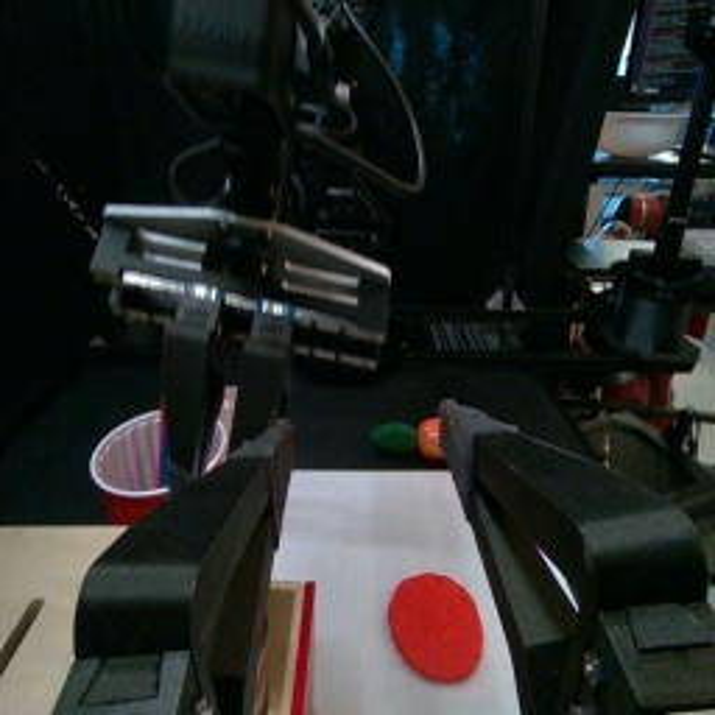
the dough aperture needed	3.1 in
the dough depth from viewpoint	15.1 in
